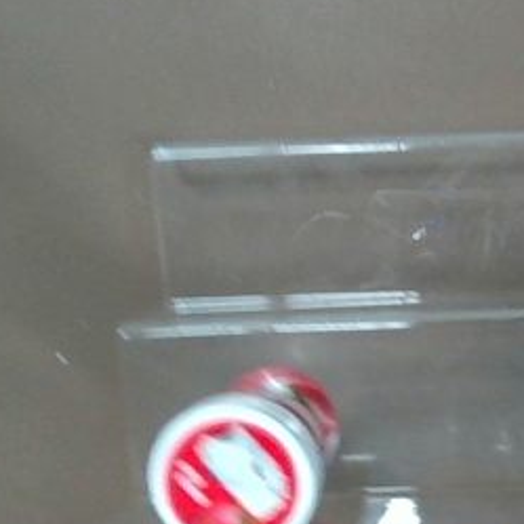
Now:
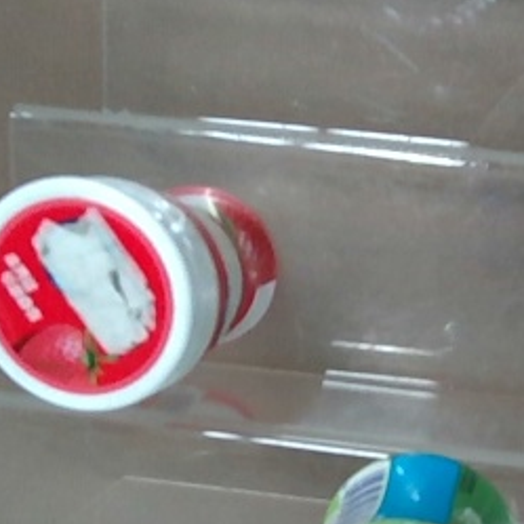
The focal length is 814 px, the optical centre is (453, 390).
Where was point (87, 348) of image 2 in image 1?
[241, 517]
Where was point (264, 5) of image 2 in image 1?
[280, 204]
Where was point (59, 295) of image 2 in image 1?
[219, 485]
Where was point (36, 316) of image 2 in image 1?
[205, 502]
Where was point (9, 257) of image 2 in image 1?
[181, 464]
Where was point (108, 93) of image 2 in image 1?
[163, 287]
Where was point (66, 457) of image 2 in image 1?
out of view
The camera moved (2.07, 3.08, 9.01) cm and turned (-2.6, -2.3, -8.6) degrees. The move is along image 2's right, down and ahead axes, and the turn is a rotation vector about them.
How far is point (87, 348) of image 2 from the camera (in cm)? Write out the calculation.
Match in image 1: (241, 517)
Lens distortion: small
Without the rotation = (241, 517) rotated by (2.6, 2.3, 8.6) degrees = (263, 448)
Parallax in x = 263 - 87 = 176 px
Pixels from centre = 263 - 453 = -190 px
Depth = (focal length * move right - pixels from centre * move ahead) / parallax = (814 * 2.07 - (-190) * 9.01) / 176 = (1684.98 - (-1711.9)) / 176 = 3396.88 / 176 = 19.3 cm
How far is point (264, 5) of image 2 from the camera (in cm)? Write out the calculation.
Match in image 1: (280, 204)
Lens distortion: small
Without the rotation = (280, 204) rotated by (2.6, 2.3, 8.6) degrees = (344, 145)
Parallax in y = 145 - 5 = 140 px
Pixels from centre = 145 - 390 = -245 px
Depth = (focal length * move down - pixels from centre * move ahead) / parallax = (814 * 3.08 - (-245) * 9.01) / 140 = (2507.12 - (-2207.45)) / 140 = 4714.57 / 140 = 33.7 cm
